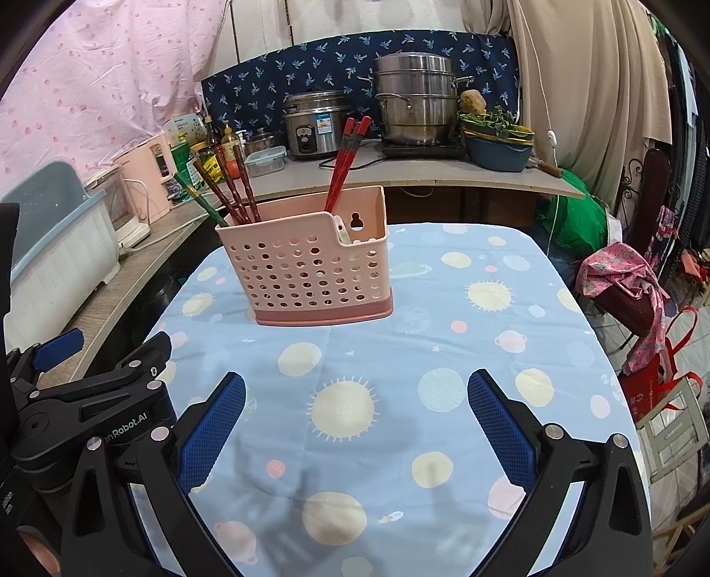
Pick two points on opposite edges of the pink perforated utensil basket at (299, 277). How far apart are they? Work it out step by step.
Physical span ≈ 16.2 cm
Edges: (298, 196), (314, 325)
Span in pixels = sqrt((314 - 298)^2 + (325 - 196)^2) = 130 px
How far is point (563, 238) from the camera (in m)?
0.77
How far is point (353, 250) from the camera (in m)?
0.28
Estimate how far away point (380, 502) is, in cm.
18.1
